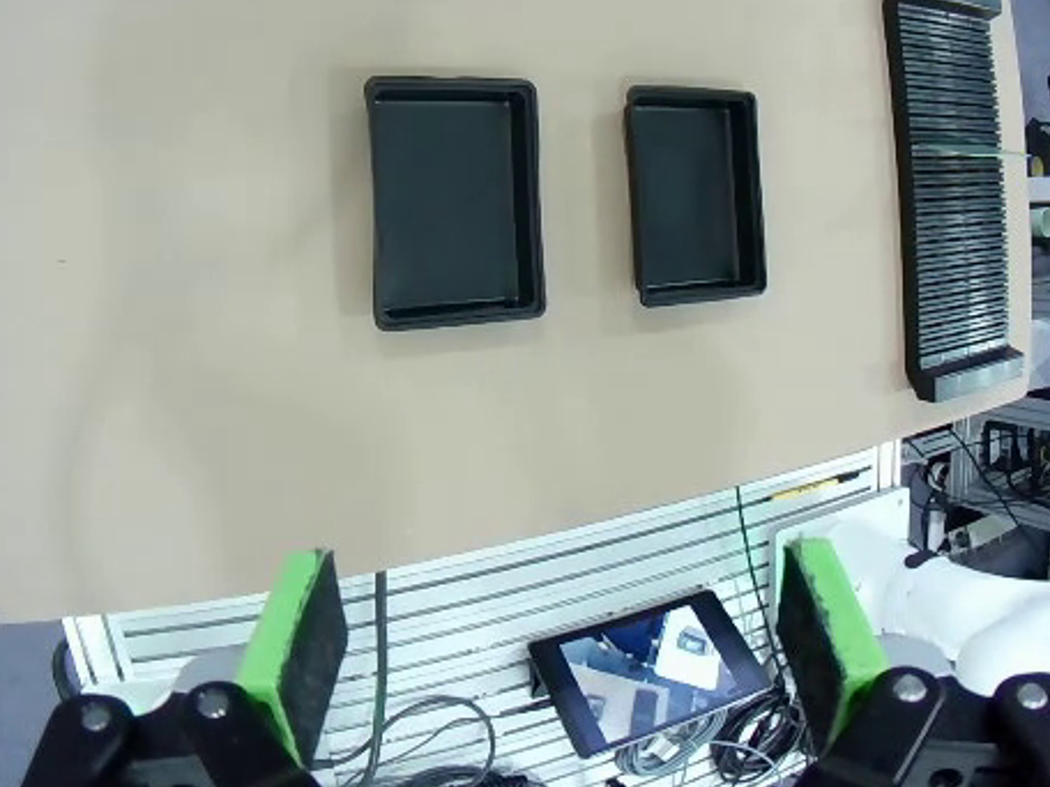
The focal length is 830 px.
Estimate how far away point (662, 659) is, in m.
0.869
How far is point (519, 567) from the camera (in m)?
0.854
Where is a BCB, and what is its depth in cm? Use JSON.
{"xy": [963, 157], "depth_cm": 88.5}
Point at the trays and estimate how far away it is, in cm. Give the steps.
Pixel: (452, 199)
Edges: (451, 79), (460, 325)
Span in pixels = √((460 − 451)² + (325 − 79)²) = 246 px
Physical span ≈ 19.1 cm
Depth = focal length × physical span ÷ span in pixels = 830 × 19.1 ÷ 246 = 64.4 cm
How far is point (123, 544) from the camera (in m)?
0.557
